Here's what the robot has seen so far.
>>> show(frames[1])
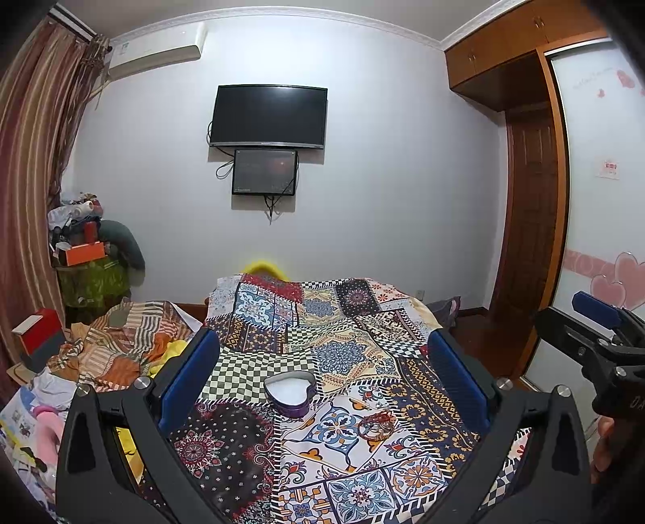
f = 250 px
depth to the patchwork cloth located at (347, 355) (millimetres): 541
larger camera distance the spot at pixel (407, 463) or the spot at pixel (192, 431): spot at pixel (192, 431)
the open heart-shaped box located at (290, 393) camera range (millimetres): 400
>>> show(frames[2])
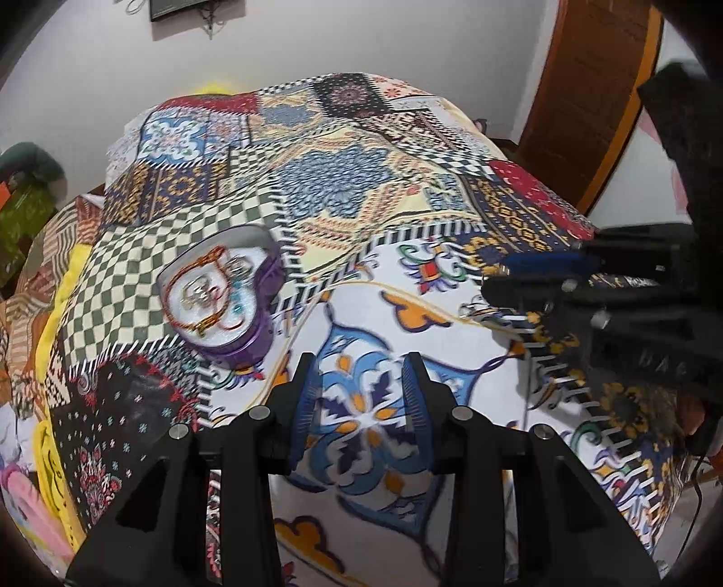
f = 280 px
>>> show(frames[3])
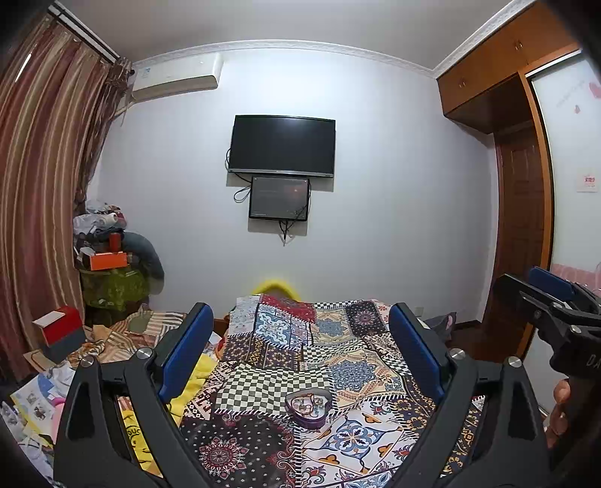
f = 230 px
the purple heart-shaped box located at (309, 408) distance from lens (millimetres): 378
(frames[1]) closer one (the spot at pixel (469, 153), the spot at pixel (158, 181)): spot at pixel (158, 181)
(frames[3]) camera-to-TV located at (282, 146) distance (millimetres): 1480
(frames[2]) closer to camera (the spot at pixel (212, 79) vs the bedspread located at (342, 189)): bedspread located at (342, 189)
